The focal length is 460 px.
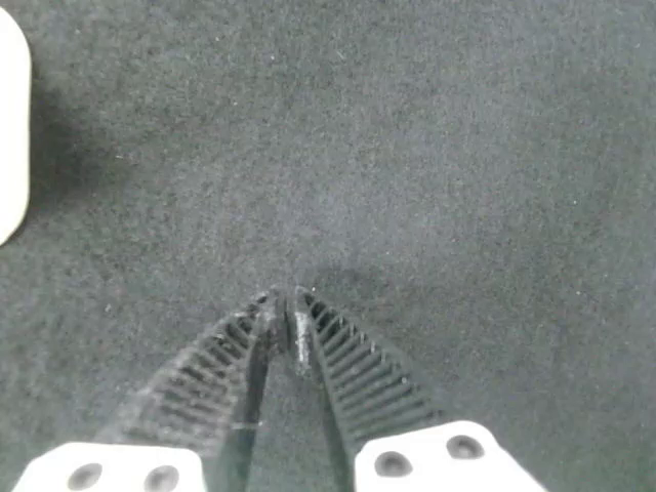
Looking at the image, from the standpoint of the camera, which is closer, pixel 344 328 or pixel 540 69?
pixel 344 328

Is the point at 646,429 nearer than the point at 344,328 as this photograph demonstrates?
No

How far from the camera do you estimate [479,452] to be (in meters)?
0.079

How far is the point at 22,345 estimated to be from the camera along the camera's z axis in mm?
133

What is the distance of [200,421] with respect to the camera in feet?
0.276

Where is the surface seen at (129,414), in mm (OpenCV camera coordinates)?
(-35, 32, 85)

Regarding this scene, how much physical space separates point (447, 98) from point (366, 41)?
3.1 centimetres

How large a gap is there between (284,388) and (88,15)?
0.404 feet

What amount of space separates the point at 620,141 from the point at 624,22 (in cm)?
4.0

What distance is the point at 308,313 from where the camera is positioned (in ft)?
0.385

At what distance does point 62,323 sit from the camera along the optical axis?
0.440 feet

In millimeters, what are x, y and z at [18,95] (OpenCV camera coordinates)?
(-85, -40, 131)

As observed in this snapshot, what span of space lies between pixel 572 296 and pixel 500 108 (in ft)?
0.208

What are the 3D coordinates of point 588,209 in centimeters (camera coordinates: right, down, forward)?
(8.5, -0.9, 14.8)

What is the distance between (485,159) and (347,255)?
5.3 centimetres

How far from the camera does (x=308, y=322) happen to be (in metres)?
0.115

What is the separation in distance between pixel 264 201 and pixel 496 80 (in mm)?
82

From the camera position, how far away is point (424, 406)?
0.089 metres

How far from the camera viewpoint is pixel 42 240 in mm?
134

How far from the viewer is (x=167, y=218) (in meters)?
0.137

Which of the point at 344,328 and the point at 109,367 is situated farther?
the point at 109,367
